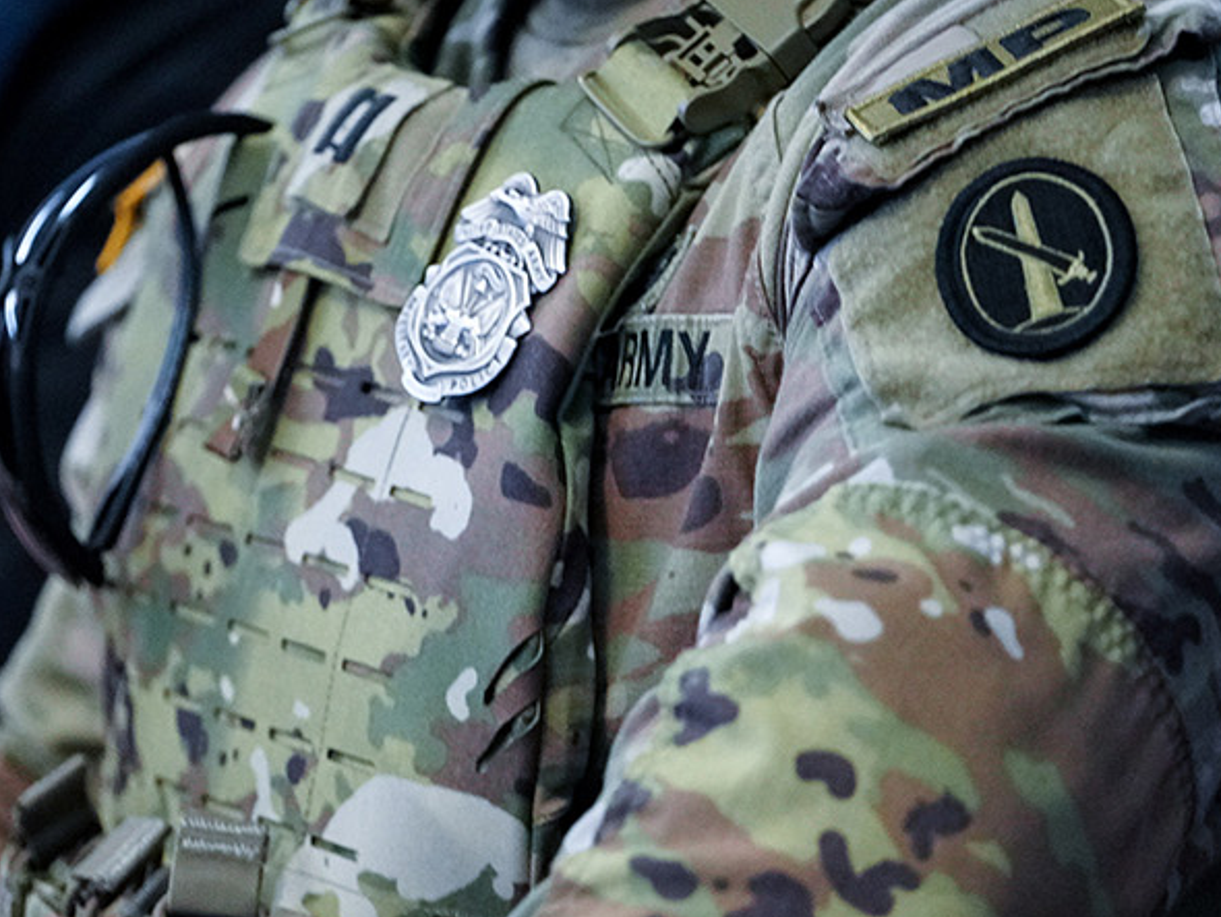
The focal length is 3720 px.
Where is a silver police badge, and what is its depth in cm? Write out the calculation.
Pixel: (483, 292)
Edges: (414, 396), (543, 193)
Span in the image = sqrt((543 - 414)**2 + (396 - 193)**2) = 241 px
Physical span ~ 7.6 cm
Distance = focal length * physical span / span in the image = 3720 * 7.6 / 241 = 117.3 cm
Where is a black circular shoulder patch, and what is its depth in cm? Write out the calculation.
Pixel: (1035, 259)
Edges: (975, 342), (1095, 174)
Span in the image = sqrt((1095 - 975)**2 + (342 - 174)**2) = 206 px
Physical span ~ 5.5 cm
Distance = focal length * physical span / span in the image = 3720 * 5.5 / 206 = 99.3 cm
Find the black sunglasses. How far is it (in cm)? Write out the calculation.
Pixel: (25, 340)
Edges: (32, 553), (137, 137)
Span in the image = sqrt((137 - 32)**2 + (553 - 137)**2) = 429 px
Physical span ~ 15.1 cm
Distance = focal length * physical span / span in the image = 3720 * 15.1 / 429 = 130.9 cm
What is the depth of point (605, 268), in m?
1.148
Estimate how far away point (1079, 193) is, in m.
0.992
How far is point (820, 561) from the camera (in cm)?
96.2
